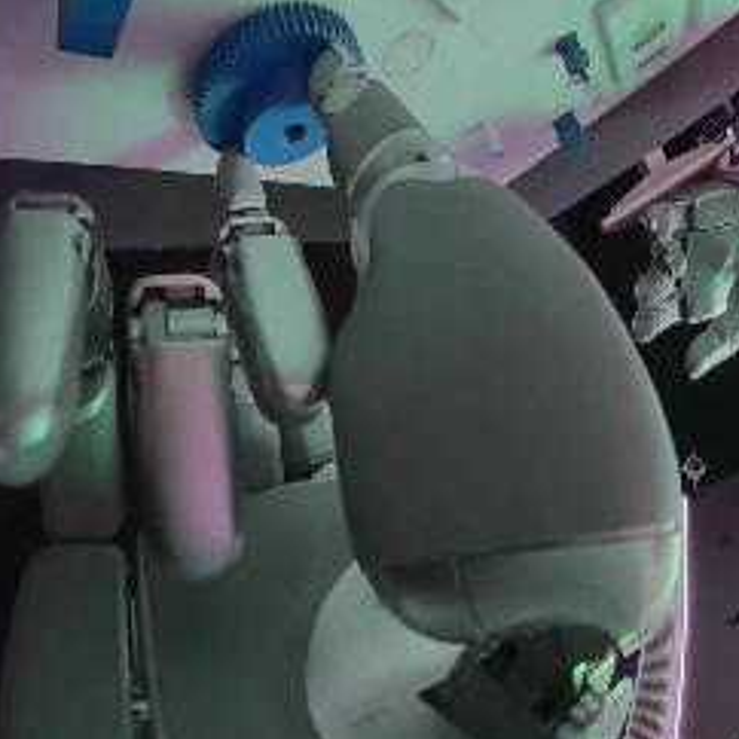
depth at the surface at (117,111) (mm) ... 108
distance from camera to the surface at (273,53) (mm) ... 101
the surface at (68,157) camera distance (mm) ... 116
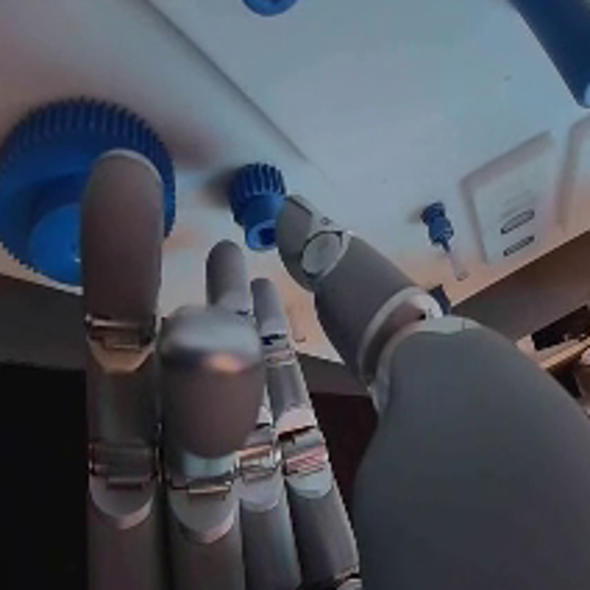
depth at the blue cylinder at (563,20) (mm) ... 68
distance from camera to the surface at (552,187) (mm) ... 189
the surface at (293,165) camera distance (mm) ... 145
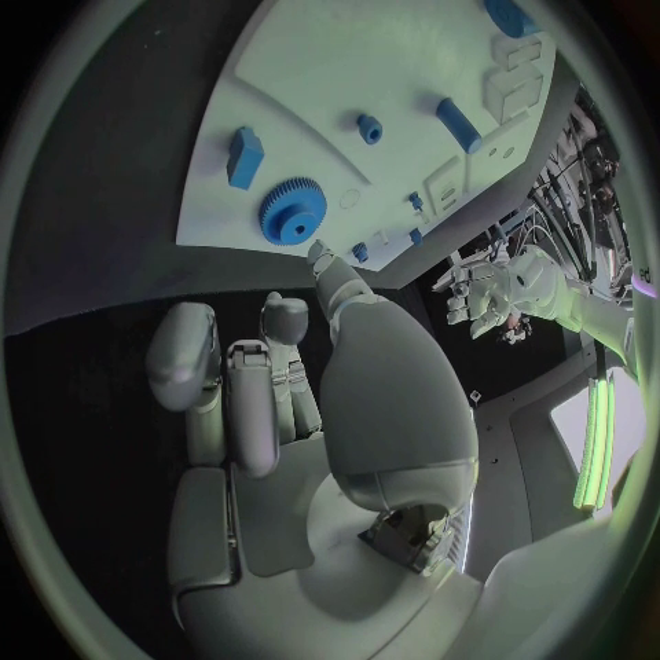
depth at the surface at (261,237) (mm) ... 168
distance from camera to the surface at (264,205) (mm) ... 130
the gear at (293,212) camera distance (mm) ... 131
